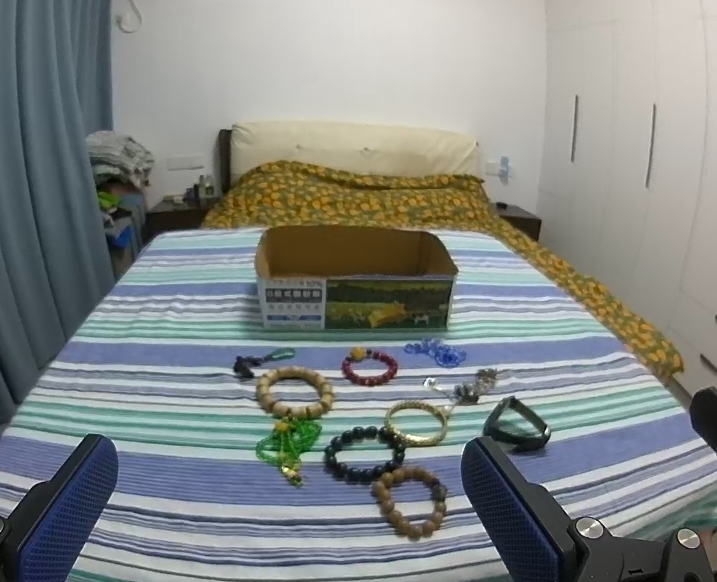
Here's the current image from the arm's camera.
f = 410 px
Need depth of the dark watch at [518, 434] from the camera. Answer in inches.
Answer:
16.0 inches
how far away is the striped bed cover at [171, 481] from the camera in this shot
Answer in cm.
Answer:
31.0 centimetres
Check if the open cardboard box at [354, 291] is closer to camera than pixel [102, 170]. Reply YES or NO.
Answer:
YES
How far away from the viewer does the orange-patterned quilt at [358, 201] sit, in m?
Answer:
2.376 metres
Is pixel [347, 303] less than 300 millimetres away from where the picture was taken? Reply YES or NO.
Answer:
NO
